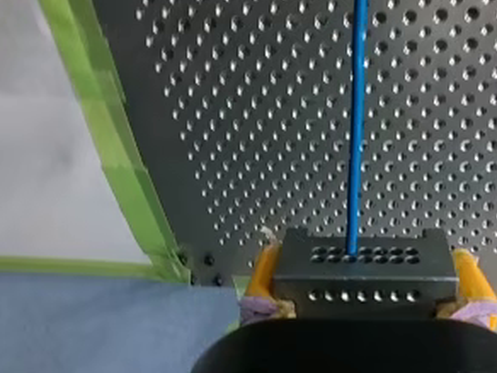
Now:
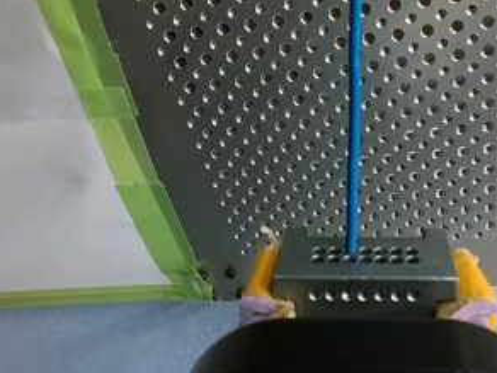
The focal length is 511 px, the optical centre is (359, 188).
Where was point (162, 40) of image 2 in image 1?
[151, 29]
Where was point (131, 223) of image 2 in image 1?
[115, 204]
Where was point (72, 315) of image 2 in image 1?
[57, 284]
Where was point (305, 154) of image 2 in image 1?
[286, 154]
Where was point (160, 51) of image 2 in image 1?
[149, 41]
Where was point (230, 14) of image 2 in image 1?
[218, 11]
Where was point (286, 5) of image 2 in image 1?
[273, 7]
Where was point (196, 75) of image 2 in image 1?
[182, 68]
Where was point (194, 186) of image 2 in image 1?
[177, 175]
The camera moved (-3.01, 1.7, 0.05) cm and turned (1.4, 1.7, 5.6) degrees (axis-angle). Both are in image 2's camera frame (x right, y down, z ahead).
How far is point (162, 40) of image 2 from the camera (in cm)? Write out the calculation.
Match in image 1: (151, 29)
Lens distortion: small
With the camera's turn undone = (151, 29) rotated by (-1.4, -1.7, -5.6) degrees = (121, 62)
Shift in x = 121 - 162 = -41 px
Pixels from centre = 121 - 359 = -238 px
Depth = (focal length * move right - pixels from centre * move ahead) / shift = (511 * (-3.01) - (-238) * 0.05) / (-41) = (-1538.11 - (-11.9)) / (-41) = -1526.21 / (-41) = 37.2 cm
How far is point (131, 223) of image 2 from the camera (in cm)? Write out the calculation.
Match in image 1: (115, 204)
Lens distortion: small
With the camera's turn undone = (115, 204) rotated by (-1.4, -1.7, -5.6) degrees = (99, 242)
Shift in x = 99 - 131 = -32 px
Pixels from centre = 99 - 359 = -260 px
Depth = (focal length * move right - pixels from centre * move ahead) / shift = (511 * (-3.01) - (-260) * 0.05) / (-32) = (-1538.11 - (-13)) / (-32) = -1525.11 / (-32) = 47.7 cm
